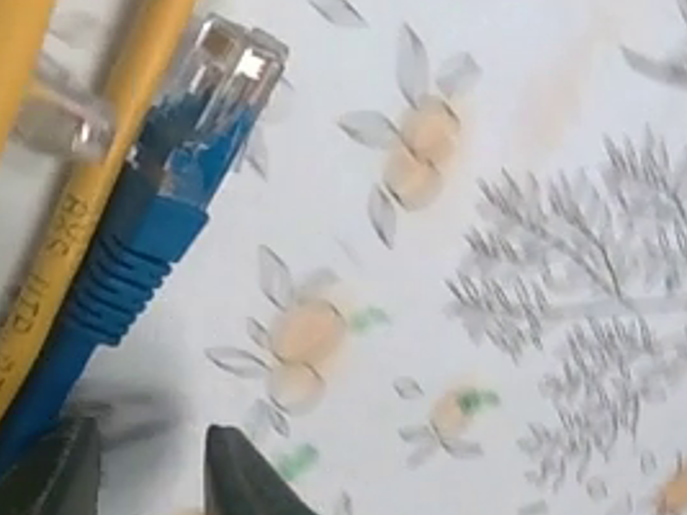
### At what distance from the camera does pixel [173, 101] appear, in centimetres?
Pixel [173, 101] sits about 12.0 centimetres away.

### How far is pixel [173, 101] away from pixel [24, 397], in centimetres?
Somewhere around 4.6 centimetres.

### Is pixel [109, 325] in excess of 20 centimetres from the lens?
no

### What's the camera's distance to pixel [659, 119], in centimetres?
Estimated at 19.3 centimetres.

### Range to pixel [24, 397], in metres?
Looks like 0.132 metres.

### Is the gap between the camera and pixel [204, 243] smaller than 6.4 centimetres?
no

